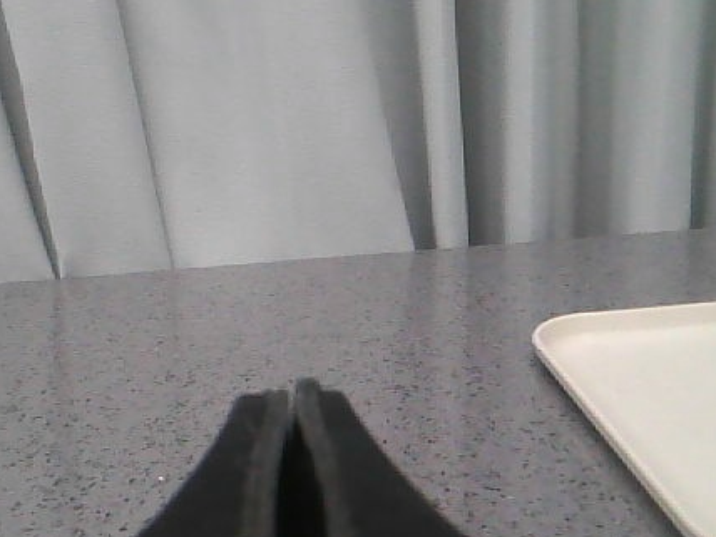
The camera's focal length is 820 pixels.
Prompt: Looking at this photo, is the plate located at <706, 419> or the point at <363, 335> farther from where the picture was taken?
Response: the point at <363, 335>

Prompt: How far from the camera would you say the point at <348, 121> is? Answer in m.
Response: about 0.616 metres

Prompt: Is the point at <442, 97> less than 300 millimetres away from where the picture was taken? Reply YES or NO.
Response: NO

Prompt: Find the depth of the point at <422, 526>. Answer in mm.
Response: about 79 millimetres

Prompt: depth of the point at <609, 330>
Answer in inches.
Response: about 17.6 inches

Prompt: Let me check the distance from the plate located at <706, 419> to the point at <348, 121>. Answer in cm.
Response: about 34.5 centimetres

